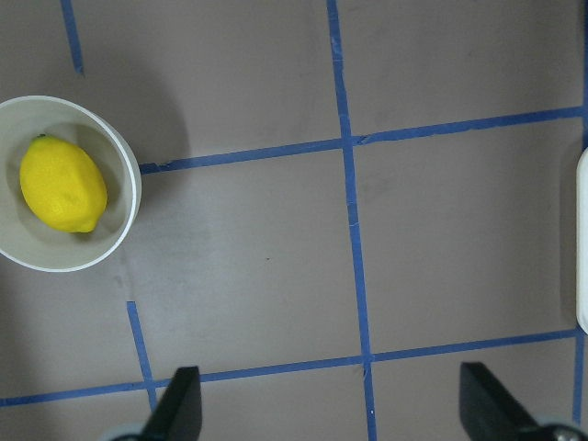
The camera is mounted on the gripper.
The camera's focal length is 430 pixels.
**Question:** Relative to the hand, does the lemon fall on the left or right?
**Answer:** left

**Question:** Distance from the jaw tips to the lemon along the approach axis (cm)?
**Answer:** 21.9

